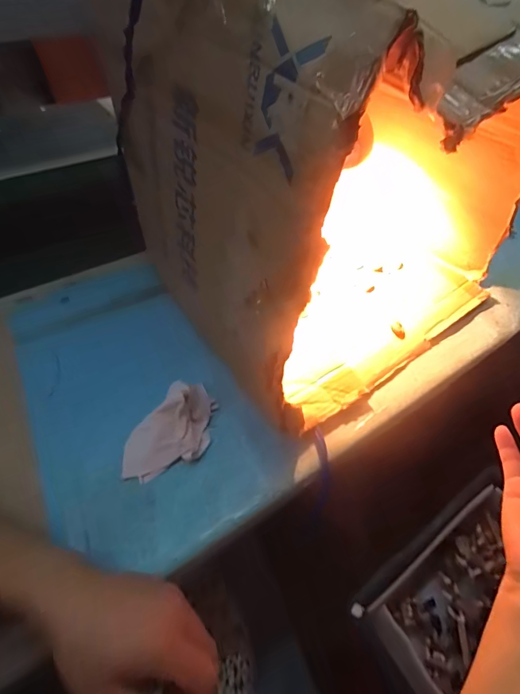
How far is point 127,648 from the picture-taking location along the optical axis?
0.304 m

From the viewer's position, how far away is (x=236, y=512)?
402 mm

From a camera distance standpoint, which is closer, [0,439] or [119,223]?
[0,439]

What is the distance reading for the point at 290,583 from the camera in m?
0.610

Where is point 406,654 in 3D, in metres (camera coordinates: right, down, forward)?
(0.176, 0.352, 0.514)

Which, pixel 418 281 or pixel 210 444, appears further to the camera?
pixel 418 281

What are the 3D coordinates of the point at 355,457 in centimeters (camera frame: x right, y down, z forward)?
(16.0, 17.3, 66.9)

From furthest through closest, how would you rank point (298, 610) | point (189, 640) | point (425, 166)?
point (298, 610) > point (425, 166) > point (189, 640)

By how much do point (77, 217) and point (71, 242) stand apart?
0.058 m

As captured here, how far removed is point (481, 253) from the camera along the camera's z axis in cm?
54.7

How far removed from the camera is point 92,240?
88.1 cm

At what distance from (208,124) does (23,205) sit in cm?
70.0

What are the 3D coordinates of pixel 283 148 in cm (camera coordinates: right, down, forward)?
(1.6, -13.3, 24.3)

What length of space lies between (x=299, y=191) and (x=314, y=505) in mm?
542

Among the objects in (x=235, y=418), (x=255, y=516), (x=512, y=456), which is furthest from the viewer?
(x=235, y=418)

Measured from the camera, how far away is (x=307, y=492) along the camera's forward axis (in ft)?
2.177

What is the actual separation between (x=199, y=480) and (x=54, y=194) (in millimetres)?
728

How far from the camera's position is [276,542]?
2.110 feet

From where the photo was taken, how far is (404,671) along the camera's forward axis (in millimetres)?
507

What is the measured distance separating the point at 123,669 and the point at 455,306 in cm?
50.9

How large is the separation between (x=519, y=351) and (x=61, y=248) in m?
0.919

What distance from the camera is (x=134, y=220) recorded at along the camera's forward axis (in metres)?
0.864

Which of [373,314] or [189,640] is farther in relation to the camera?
[373,314]
